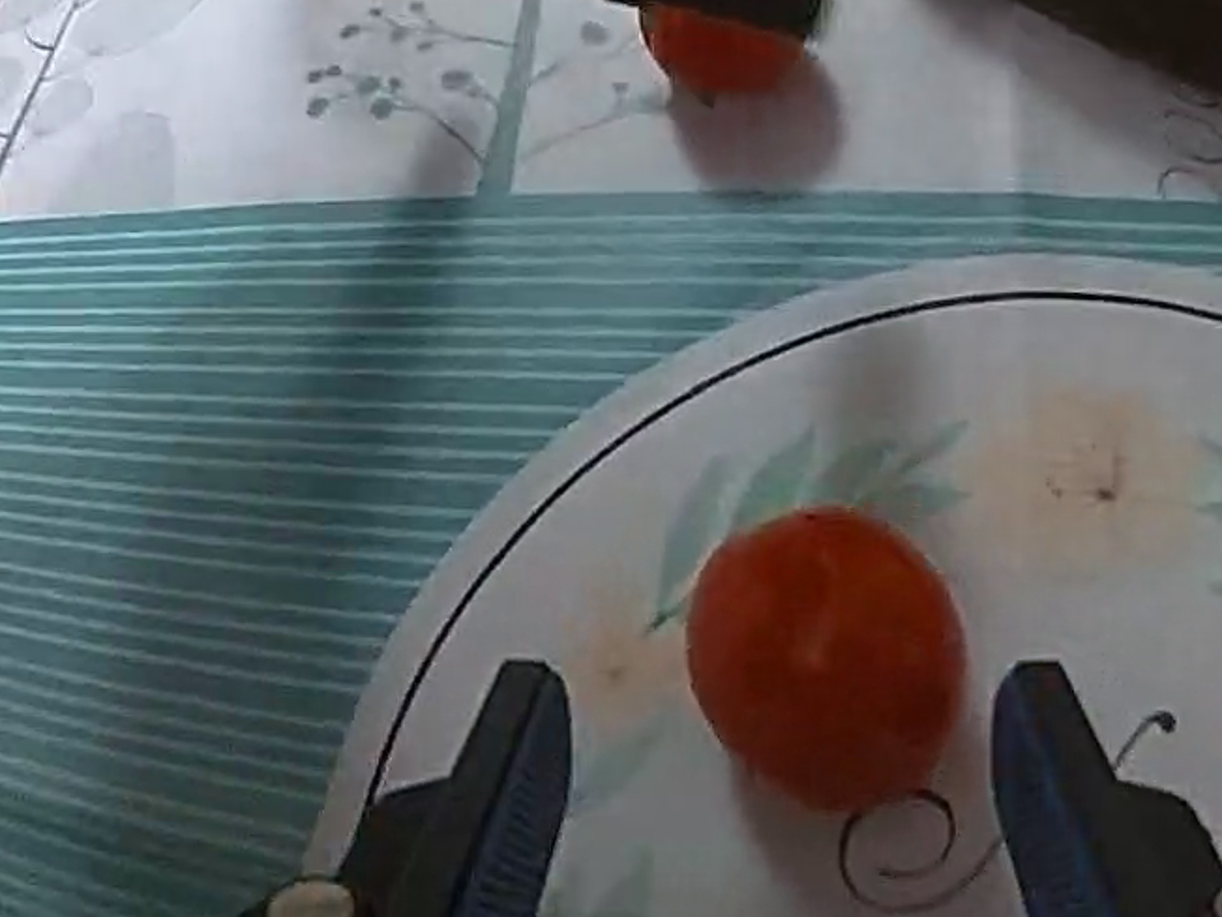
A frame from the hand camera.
Query: Estimate the larger shiny tomato @ (821, 627)'s real width, not how big it looks in the image.
Result: 3.1 centimeters
